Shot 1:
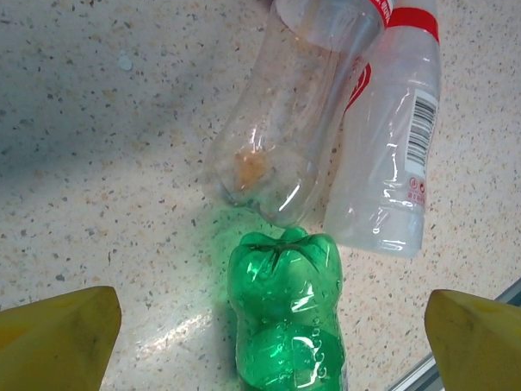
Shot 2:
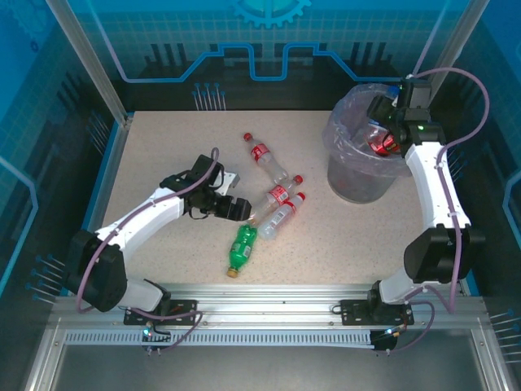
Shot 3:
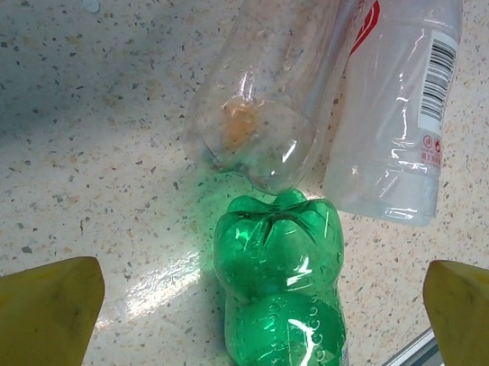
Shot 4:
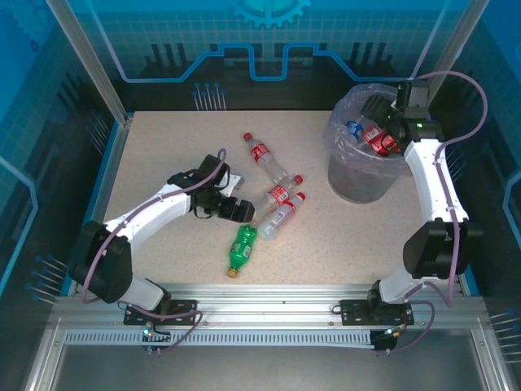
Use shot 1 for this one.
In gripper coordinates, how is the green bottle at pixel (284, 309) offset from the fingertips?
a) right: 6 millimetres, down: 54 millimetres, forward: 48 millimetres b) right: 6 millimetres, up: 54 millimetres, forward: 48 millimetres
a) right: 6 millimetres, down: 54 millimetres, forward: 48 millimetres
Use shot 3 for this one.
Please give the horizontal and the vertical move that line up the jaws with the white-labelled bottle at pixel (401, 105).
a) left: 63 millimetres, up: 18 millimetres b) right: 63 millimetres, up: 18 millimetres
b) right: 63 millimetres, up: 18 millimetres
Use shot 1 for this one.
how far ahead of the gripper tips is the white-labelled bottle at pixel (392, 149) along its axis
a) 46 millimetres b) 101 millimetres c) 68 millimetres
b) 101 millimetres
